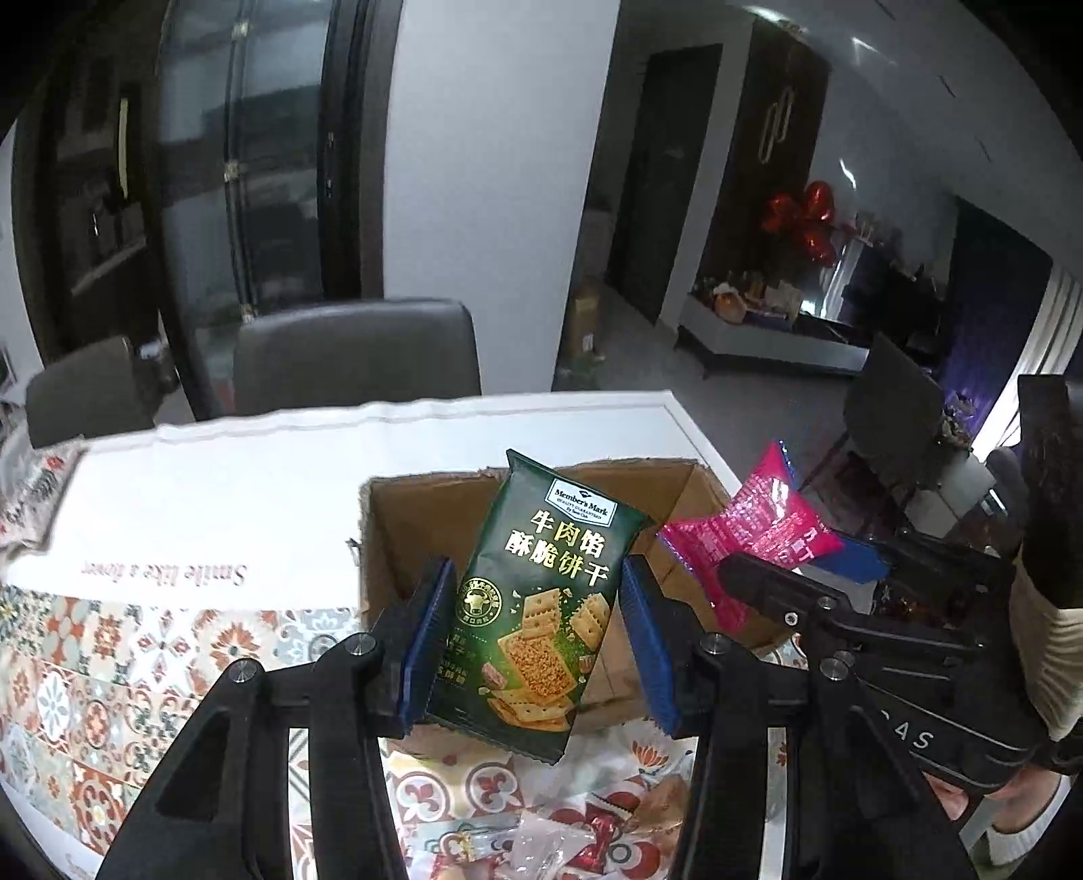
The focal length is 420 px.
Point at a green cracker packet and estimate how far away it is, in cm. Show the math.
Location: (535, 597)
Opposite edges: (461, 581), (603, 634)
Apparent size = sqrt((603 - 461)^2 + (634 - 581)^2) = 152 px
Physical size ≈ 4.1 cm
Depth = focal length * physical size / apparent size = 420 * 4.1 / 152 = 11.3 cm
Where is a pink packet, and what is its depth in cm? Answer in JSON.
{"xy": [769, 520], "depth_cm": 14.0}
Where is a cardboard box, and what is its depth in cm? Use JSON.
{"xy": [423, 518], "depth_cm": 25.9}
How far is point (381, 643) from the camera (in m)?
0.08
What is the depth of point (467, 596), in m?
0.11
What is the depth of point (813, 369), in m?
2.36
